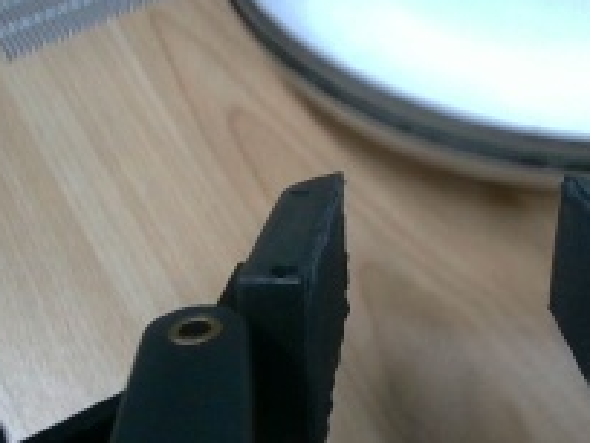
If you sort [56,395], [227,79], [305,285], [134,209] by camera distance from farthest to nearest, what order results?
[227,79]
[134,209]
[56,395]
[305,285]

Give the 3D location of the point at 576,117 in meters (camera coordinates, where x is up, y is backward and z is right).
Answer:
(0.025, -0.144, 0.069)

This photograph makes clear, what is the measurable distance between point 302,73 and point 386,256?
44 millimetres

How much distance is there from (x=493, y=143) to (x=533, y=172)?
0.011 m

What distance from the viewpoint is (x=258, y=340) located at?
7.3 cm

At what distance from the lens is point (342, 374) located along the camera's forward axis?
5.02 inches

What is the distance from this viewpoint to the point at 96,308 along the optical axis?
14.3 centimetres

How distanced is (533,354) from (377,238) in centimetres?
4.3

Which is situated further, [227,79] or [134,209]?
[227,79]

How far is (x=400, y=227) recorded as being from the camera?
0.145 meters

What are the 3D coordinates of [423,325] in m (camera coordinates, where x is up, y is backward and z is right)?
(-0.022, -0.131, 0.027)

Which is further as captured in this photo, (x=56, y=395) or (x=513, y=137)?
(x=56, y=395)

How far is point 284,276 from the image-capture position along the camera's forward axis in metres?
0.072

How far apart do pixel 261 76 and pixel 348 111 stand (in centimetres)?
5.6

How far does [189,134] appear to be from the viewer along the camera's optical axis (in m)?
0.168

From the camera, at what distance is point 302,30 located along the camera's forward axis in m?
0.156

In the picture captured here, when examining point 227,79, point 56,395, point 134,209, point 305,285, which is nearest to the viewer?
point 305,285

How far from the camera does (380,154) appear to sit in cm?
15.7

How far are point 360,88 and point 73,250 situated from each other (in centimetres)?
7.7

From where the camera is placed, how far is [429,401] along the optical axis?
0.122 meters

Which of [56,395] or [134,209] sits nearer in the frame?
[56,395]

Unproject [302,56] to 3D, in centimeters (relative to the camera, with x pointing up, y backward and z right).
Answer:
(3.3, -12.6, 0.2)
